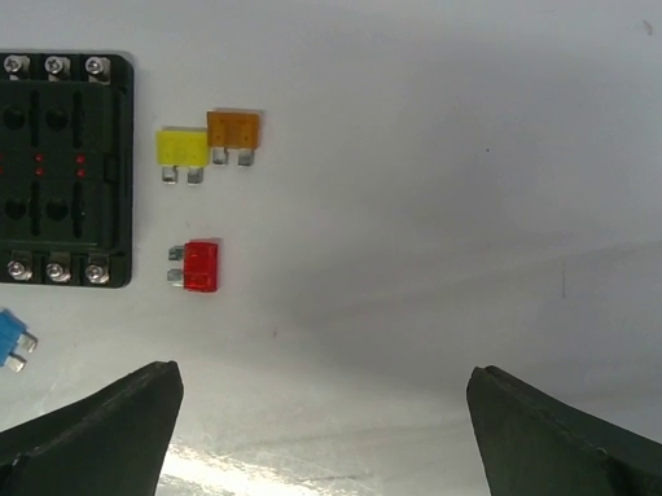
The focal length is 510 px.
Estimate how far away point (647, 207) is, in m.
0.182
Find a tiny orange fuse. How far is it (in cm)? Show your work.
Pixel: (233, 130)
Endpoints: (209, 139), (258, 139)
Apparent size = 258 - 209 = 49 px
Real size ~ 1.8 cm
Depth = focal length * real size / apparent size = 510 * 1.8 / 49 = 18.7 cm
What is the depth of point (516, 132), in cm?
18.2
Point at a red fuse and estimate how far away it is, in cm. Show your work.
Pixel: (198, 255)
Endpoints: (192, 290), (193, 241)
Apparent size = sqrt((193 - 192)**2 + (290 - 241)**2) = 49 px
Real size ~ 1.8 cm
Depth = focal length * real size / apparent size = 510 * 1.8 / 49 = 18.7 cm
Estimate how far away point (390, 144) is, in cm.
18.5
